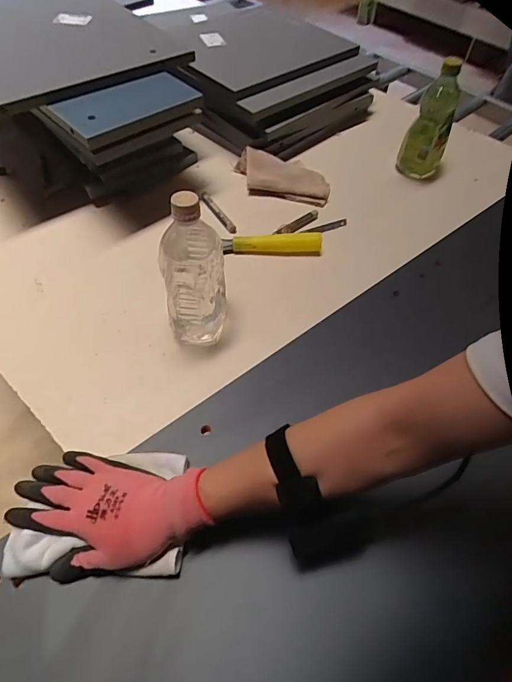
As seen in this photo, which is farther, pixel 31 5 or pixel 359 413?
pixel 31 5

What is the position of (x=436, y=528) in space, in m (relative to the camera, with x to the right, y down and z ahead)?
(0.177, 0.184, 0.416)

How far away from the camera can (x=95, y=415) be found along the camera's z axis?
20.45 inches

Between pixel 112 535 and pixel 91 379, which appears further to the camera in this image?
pixel 91 379

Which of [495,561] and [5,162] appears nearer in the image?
[495,561]

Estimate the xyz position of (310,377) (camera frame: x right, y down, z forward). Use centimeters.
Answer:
(6.9, 4.6, 53.6)

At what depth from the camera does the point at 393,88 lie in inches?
94.32

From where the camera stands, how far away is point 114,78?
658mm

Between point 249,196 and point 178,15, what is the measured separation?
839 mm

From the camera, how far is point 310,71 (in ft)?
2.80

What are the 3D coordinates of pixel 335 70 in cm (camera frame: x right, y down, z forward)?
(16.4, -56.0, 87.7)

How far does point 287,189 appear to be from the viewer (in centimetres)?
77.1

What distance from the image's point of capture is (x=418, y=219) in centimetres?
78.1

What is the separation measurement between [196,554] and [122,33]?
911 mm

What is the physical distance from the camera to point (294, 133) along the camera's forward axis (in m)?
0.86

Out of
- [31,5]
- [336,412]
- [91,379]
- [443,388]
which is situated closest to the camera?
[443,388]

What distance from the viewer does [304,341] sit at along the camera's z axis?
1.867 ft

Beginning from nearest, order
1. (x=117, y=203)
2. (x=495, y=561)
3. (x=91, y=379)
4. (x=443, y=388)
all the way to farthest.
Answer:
(x=443, y=388)
(x=495, y=561)
(x=91, y=379)
(x=117, y=203)

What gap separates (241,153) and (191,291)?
44.4cm

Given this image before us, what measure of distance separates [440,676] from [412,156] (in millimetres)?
817

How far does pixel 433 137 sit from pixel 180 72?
46.8 centimetres

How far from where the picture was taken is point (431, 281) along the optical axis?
65.3cm

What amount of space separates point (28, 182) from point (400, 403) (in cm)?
77.2
